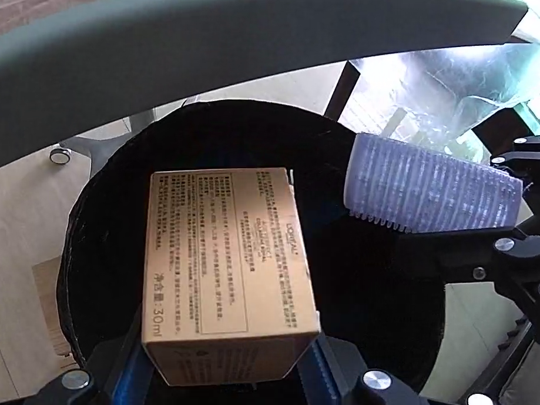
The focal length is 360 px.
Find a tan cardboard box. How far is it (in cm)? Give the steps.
Pixel: (228, 305)
Endpoints: (144, 279), (308, 273)
Apparent size = √((308 - 144)² + (279 - 273)²) = 164 px
Actual size ≈ 4.1 cm
Depth = focal length × actual size / apparent size = 360 × 4.1 / 164 = 9.0 cm
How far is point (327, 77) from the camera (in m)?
1.169
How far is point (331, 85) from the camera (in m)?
1.150
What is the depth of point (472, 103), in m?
0.379
